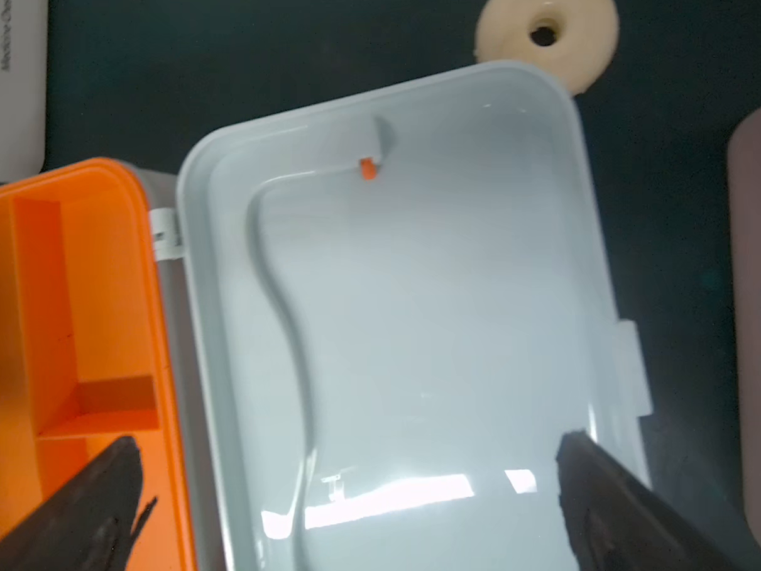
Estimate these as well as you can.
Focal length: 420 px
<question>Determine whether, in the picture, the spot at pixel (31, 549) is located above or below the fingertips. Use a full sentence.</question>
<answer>The spot at pixel (31, 549) appears below the fingertips in the picture.</answer>
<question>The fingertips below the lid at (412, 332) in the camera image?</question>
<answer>Yes.</answer>
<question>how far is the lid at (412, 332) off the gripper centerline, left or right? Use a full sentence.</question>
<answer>The lateral move that lines the hand up with the lid at (412, 332) is 30 millimeters right.</answer>
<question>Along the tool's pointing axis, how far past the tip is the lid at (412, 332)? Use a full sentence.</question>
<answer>Measured along the approach axis, the fingertips are short of the lid at (412, 332) by 79 millimeters.</answer>
